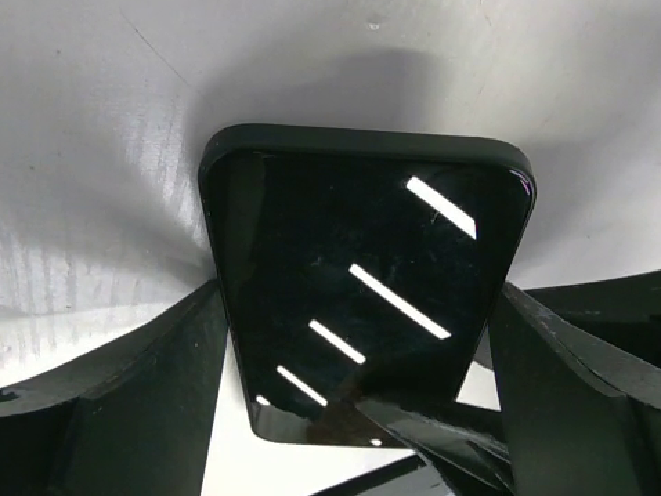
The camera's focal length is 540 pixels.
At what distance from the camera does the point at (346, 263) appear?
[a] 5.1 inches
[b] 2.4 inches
a
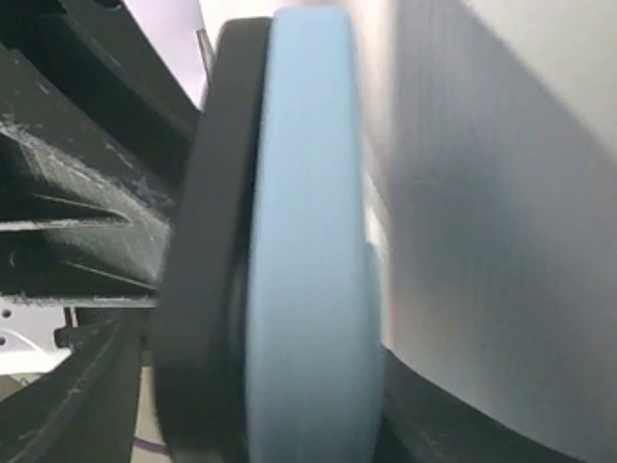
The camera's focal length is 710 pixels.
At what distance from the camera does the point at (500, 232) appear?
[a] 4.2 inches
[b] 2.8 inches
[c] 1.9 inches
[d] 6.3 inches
a
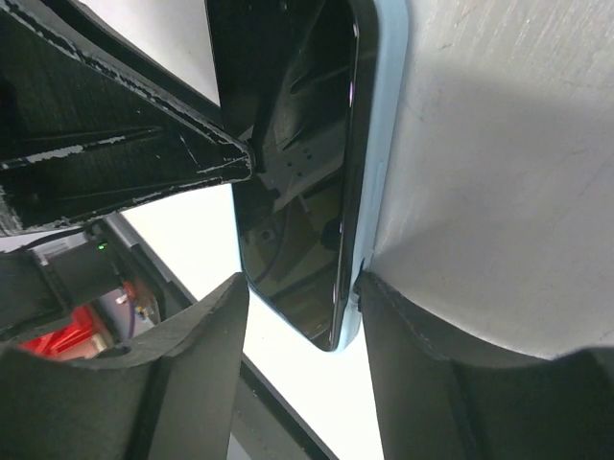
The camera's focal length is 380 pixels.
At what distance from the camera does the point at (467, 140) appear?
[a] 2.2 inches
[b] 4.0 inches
b
